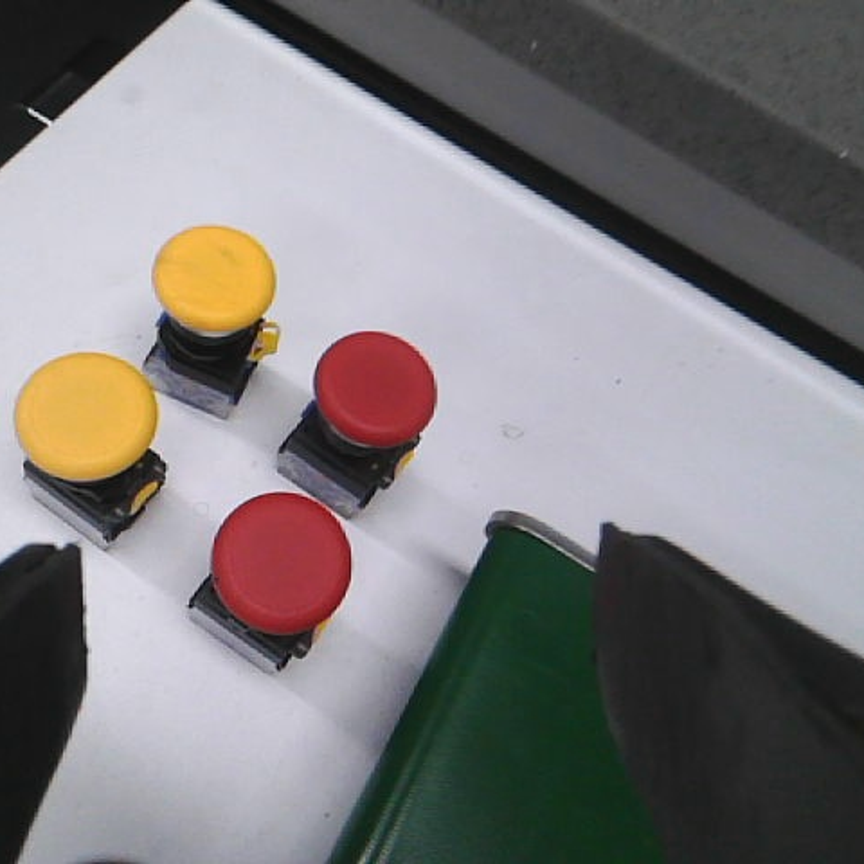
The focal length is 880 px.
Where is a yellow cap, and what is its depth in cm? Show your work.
Position in the image: (87, 405)
Edges: (15, 417), (157, 417)
Size in the image = 157 - 15 = 142 px
True size ≈ 3.7 cm
Depth = focal length * true size / size in the image = 880 * 3.7 / 142 = 22.9 cm
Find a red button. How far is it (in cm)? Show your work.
Position in the image: (283, 557)
Edges: (281, 494), (281, 634)
Size in the image = 634 - 494 = 140 px
True size ≈ 3.7 cm
Depth = focal length * true size / size in the image = 880 * 3.7 / 140 = 23.3 cm
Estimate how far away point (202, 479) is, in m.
0.316
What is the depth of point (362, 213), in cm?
38.3
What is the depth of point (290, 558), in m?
0.234
